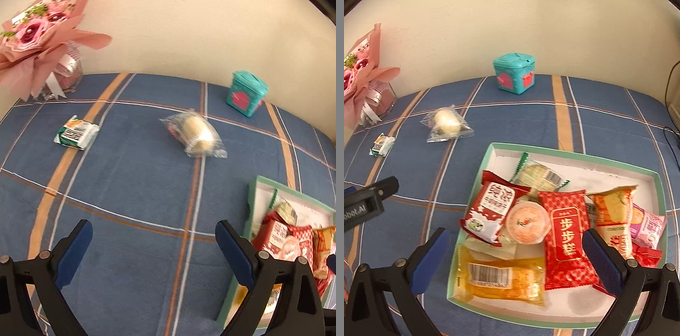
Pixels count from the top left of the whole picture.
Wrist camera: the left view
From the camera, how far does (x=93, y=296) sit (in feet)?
0.464

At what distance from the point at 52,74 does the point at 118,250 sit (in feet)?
1.277

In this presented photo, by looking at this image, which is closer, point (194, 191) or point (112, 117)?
point (194, 191)

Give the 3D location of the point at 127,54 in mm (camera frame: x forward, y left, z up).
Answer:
(374, 111, 341)

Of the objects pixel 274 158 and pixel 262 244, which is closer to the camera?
pixel 262 244

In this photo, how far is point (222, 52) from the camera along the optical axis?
335mm

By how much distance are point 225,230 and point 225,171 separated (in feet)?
0.562

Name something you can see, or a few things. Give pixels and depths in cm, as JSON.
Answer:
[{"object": "bare blue checked cloth", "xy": [128, 186], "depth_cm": 22.6}, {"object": "green-and-white packet", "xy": [77, 133], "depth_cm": 24.1}]

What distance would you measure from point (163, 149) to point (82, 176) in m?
0.139

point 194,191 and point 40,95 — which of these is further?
point 40,95

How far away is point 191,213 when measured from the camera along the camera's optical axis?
215mm

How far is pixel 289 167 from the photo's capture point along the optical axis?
0.892ft

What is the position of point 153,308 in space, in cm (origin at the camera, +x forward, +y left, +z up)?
(14.4, 1.3, -17.9)

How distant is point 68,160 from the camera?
0.788 feet

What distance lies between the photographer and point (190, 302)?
0.152m

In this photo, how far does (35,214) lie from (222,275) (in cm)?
30.1

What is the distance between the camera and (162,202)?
0.719 ft

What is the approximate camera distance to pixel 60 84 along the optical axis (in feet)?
1.003
